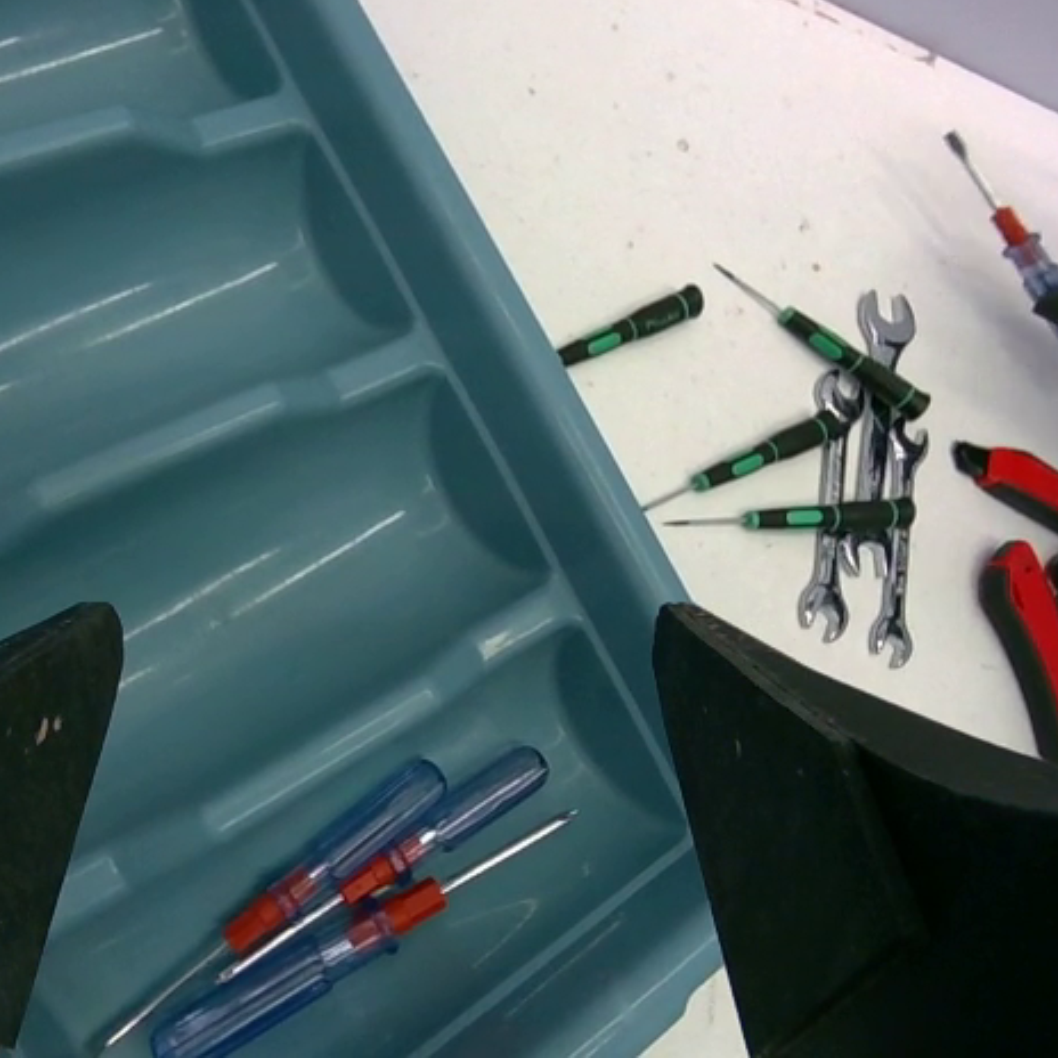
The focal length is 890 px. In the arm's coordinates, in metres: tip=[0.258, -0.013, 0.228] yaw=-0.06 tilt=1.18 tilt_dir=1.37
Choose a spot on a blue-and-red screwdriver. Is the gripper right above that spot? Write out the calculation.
Blue-and-red screwdriver: pixel (511, 778)
Going straight down, the gripper lands at: (224, 707)
Error right in the image ≈ 0.121 m
Error up in the image ≈ -0.028 m
Image right, in the arm's axes = (cos(yaw), sin(yaw)) = (cos(-0.06), sin(-0.06)) = (0.998, -0.060)
Image up, in the arm's axes = (-sin(yaw), cos(yaw)) = (0.060, 0.998)
Move = error right × image right + error up × image up = 0.121 × (0.998, -0.060) + (-0.028) × (0.060, 0.998) = (0.119, -0.035) m
New position = tip + move = (0.258, -0.013) + (0.119, -0.035) = (0.377, -0.048) m
Length of the move = √(0.119² + (-0.035)²) = 0.124 m
Lined up (within 0.02 m)? 0.124 ≥ 0.02, so no
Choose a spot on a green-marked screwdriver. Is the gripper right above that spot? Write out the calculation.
Green-marked screwdriver: pixel (872, 516)
Going straight down, the gripper lands at: (224, 707)
Error right in the image ≈ 0.334 m
Error up in the image ≈ 0.106 m
Image right, in the arm's axes = (cos(yaw), sin(yaw)) = (cos(-0.06), sin(-0.06)) = (0.998, -0.060)
Image up, in the arm's axes = (-sin(yaw), cos(yaw)) = (0.060, 0.998)
Move = error right × image right + error up × image up = 0.334 × (0.998, -0.060) + 0.106 × (0.060, 0.998) = (0.340, 0.086) m
New position = tip + move = (0.258, -0.013) + (0.340, 0.086) = (0.598, 0.073) m
Length of the move = √(0.340² + 0.086²) = 0.351 m
Lined up (within 0.02 m)? 0.351 ≥ 0.02, so no
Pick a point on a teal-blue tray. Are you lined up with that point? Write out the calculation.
Teal-blue tray: pixel (101, 288)
Going straight down, the gripper lands at: (224, 707)
Error right in the image ≈ -0.061 m
Error up in the image ≈ 0.170 m
Image right, in the arm's axes = (cos(yaw), sin(yaw)) = (cos(-0.06), sin(-0.06)) = (0.998, -0.060)
Image up, in the arm's axes = (-sin(yaw), cos(yaw)) = (0.060, 0.998)
Move = error right × image right + error up × image up = -0.061 × (0.998, -0.060) + 0.170 × (0.060, 0.998) = (-0.051, 0.173) m
New position = tip + move = (0.258, -0.013) + (-0.051, 0.173) = (0.207, 0.160) m
Length of the move = √((-0.051)² + 0.173²) = 0.180 m
Lined up (within 0.02 m)? 0.180 ≥ 0.02, so no
